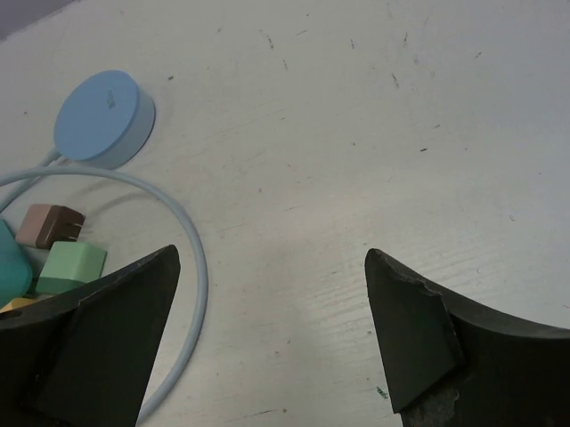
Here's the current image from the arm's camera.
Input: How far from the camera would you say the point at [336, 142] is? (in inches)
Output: 10.9 in
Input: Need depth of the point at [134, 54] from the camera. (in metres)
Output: 0.398 m
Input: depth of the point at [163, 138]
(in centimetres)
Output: 33.6 cm
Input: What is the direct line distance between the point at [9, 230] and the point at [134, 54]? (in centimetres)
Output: 23.5 cm
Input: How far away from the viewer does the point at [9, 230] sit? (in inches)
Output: 14.0 in
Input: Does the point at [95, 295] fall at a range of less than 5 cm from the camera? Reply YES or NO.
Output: NO
